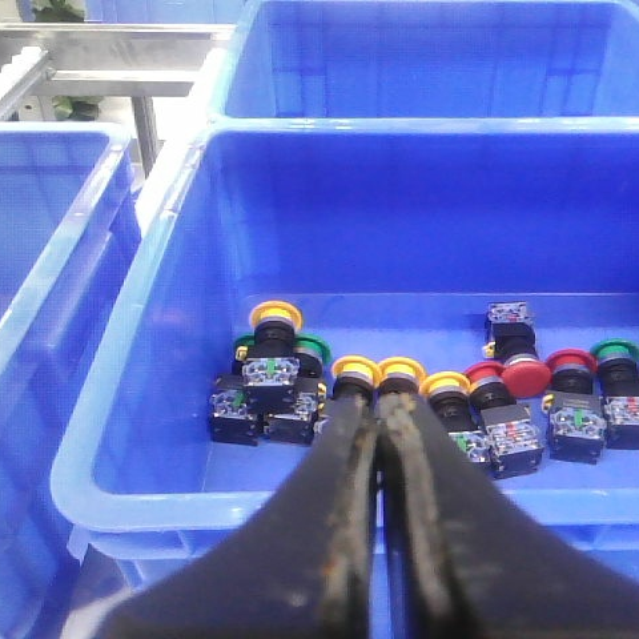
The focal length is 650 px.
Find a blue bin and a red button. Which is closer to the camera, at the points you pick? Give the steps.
Blue bin: pixel (137, 439), depth ≈ 31.5 cm
Red button: pixel (525, 378), depth ≈ 48.1 cm
Comparison: 31.5 < 48.1
Answer: blue bin
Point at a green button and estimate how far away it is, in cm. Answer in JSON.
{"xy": [309, 353], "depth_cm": 48.2}
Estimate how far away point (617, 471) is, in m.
0.45
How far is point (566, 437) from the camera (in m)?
0.44
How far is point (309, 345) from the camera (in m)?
0.49
